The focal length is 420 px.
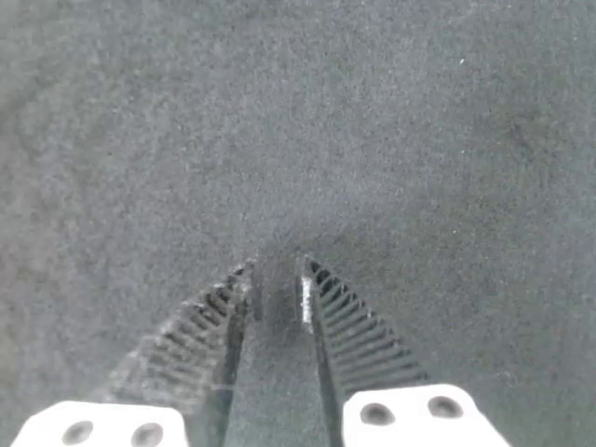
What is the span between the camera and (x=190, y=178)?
13.7 centimetres

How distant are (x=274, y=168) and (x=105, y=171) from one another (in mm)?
53

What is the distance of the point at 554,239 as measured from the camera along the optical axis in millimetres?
155

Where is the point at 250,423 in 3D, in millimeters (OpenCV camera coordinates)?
(-14, 68, 141)

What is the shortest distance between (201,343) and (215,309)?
0.043ft

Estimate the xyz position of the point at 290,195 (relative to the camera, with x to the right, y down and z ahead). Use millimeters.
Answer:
(-1, -8, 141)

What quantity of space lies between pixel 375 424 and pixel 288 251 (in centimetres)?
7.2

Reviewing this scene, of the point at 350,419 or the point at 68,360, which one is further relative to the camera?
the point at 68,360

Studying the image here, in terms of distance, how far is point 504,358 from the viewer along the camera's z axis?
0.502 ft

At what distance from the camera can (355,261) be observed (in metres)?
0.145

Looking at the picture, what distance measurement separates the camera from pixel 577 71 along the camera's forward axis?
6.07 inches

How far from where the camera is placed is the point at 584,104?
0.155 metres

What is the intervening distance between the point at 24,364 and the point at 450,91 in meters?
0.167

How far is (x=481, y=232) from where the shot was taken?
151 mm

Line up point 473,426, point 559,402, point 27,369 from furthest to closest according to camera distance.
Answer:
point 559,402 → point 27,369 → point 473,426

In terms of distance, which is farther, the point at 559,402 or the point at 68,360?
the point at 559,402

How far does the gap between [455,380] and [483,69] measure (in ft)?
0.362

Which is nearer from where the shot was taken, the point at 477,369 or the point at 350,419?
the point at 350,419

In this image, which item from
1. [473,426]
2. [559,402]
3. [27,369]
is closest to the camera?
[473,426]

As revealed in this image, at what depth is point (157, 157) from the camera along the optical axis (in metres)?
0.136

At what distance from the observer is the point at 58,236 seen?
0.133 meters

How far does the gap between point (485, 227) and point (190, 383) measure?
11.7cm

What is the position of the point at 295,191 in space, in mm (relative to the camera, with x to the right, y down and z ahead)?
(1, -9, 142)
